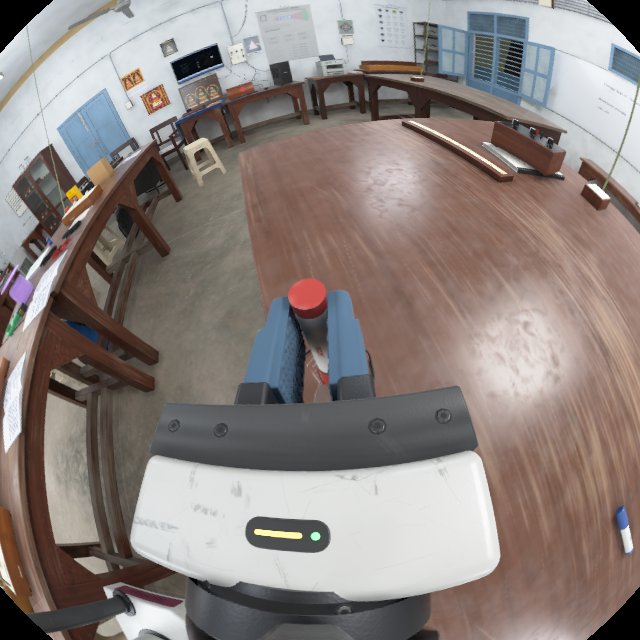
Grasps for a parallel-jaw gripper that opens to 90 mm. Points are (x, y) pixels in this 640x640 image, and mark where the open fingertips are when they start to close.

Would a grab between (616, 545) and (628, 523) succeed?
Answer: Yes

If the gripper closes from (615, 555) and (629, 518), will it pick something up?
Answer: Yes

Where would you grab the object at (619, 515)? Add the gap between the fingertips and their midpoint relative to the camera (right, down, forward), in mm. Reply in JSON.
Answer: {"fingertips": [[615, 542], [629, 522]], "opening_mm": 47, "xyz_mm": [498, 350, 59]}

